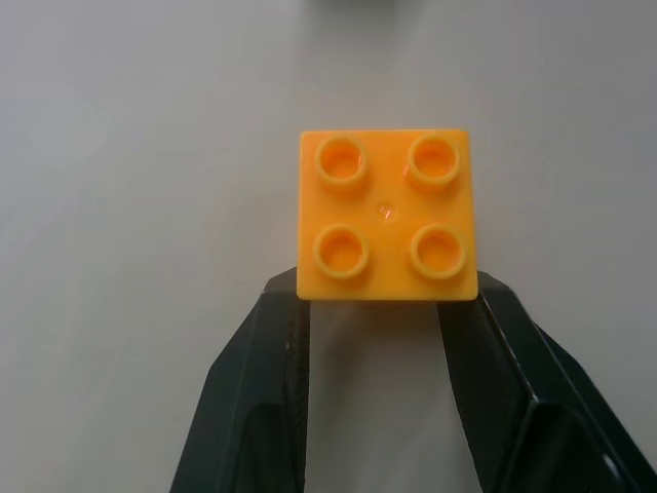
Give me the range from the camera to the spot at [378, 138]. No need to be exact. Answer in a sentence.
The camera sees the spot at [378, 138] at a depth of 8 cm.
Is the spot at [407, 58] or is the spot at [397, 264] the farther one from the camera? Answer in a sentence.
Ranking the spot at [407, 58] and the spot at [397, 264] by depth, the farther comes out as the spot at [407, 58].
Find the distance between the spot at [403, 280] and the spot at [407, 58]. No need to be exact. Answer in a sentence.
The distance of the spot at [403, 280] from the spot at [407, 58] is about 8 cm.
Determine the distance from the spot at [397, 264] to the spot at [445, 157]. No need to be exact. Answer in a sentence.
The real-world distance between the spot at [397, 264] and the spot at [445, 157] is approximately 2 cm.
